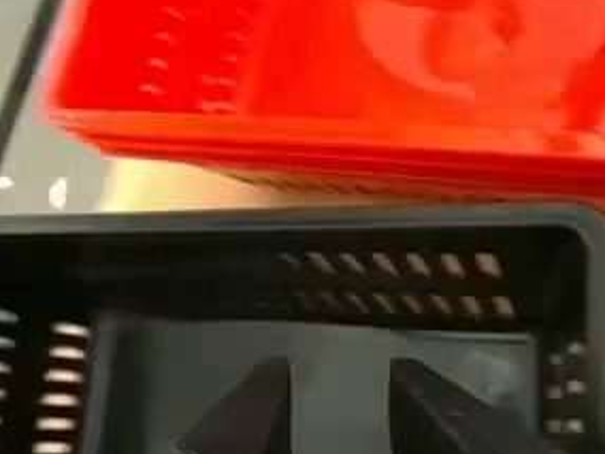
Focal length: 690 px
Q1. how far away is pixel (152, 190) from the camera in this shot
(A) 13.7 centimetres
(B) 4.9 centimetres
(C) 8.2 centimetres
(D) 22.9 centimetres
A1. (D)

Q2. how far away is pixel (503, 425) from the camera in this shot
(A) 7.9 centimetres
(B) 4.8 centimetres
A2. (A)

Q3. how far away is pixel (150, 188) from the camera in this shot
(A) 22.9 centimetres
(B) 46.5 centimetres
A3. (A)

Q4. how far away is pixel (269, 376) from the camera in this shot
(A) 9.8 centimetres
(B) 19.5 centimetres
(C) 38.7 centimetres
(D) 77.0 centimetres
A4. (A)

